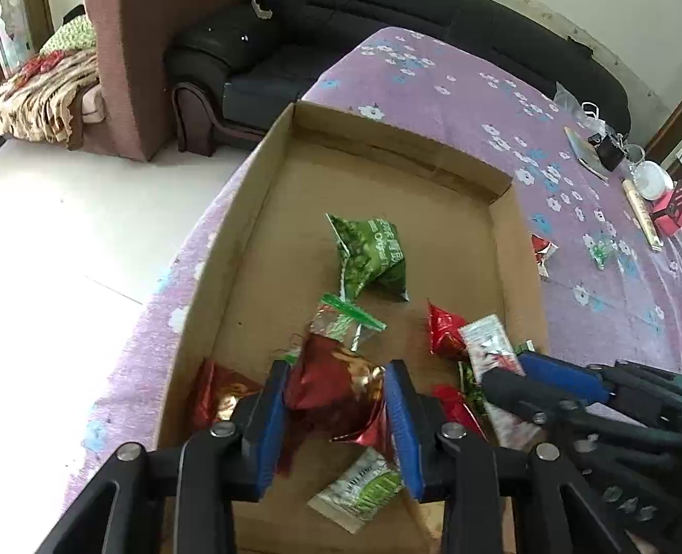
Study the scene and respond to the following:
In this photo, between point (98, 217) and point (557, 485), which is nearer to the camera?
point (557, 485)

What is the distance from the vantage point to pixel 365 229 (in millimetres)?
177

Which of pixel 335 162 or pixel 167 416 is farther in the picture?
pixel 335 162

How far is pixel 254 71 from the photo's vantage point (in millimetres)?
937

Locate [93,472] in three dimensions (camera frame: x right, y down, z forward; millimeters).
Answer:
(-137, 107, 111)

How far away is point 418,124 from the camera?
0.308m

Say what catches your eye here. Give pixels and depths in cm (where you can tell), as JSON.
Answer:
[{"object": "purple floral cloth", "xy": [616, 311]}, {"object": "red wrapper", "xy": [444, 335], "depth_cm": 17.3}, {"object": "green-and-white sachet", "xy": [358, 491], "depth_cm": 12.7}, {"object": "dark red foil packet", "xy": [335, 390], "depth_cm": 11.6}]

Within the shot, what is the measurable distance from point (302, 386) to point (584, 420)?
0.109 m

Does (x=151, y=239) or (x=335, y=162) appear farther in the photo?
(x=151, y=239)

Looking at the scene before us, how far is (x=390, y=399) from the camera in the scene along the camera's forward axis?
102mm

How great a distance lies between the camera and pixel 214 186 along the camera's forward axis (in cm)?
115.0

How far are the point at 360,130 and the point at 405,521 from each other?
0.269 m

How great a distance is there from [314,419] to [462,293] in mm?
147

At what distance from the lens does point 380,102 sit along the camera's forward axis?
12.28 inches

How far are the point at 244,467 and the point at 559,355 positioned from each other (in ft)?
0.832

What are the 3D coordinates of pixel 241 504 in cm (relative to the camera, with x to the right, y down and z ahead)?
(-5.0, 11.3, 12.5)

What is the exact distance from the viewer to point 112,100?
83.0 cm

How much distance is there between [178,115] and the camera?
1.051 m
